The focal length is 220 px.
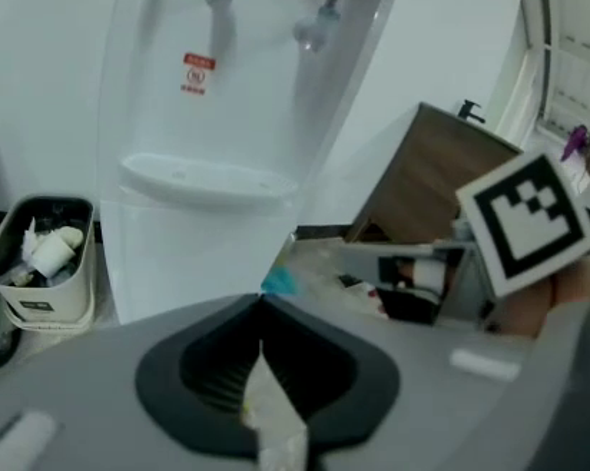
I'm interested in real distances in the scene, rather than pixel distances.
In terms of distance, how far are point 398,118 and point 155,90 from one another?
2.760 feet

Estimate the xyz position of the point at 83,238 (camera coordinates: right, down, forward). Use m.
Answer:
(-0.451, 0.030, 0.341)

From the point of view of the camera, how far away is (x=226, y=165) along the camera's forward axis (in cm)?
25.9

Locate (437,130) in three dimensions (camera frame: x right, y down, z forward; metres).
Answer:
(0.566, -0.369, 0.721)

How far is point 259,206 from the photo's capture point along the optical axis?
11.86 inches

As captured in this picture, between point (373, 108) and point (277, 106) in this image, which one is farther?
point (373, 108)

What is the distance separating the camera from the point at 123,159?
173 millimetres

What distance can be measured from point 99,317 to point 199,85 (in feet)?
1.81

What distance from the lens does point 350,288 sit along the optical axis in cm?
89.3

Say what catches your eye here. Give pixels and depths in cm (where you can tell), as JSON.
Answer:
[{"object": "white bin", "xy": [37, 269]}, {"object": "grey tap", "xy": [320, 26], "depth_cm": 15.7}]

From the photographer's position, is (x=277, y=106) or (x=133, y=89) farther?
(x=277, y=106)

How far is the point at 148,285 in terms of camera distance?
33.4 centimetres

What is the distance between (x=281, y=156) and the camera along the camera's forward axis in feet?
0.95

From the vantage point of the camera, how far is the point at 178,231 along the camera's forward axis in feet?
0.92

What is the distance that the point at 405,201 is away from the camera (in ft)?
2.86

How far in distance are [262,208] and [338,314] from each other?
0.787ft

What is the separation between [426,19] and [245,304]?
94.4 centimetres

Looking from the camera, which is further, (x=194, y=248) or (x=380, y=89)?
(x=380, y=89)
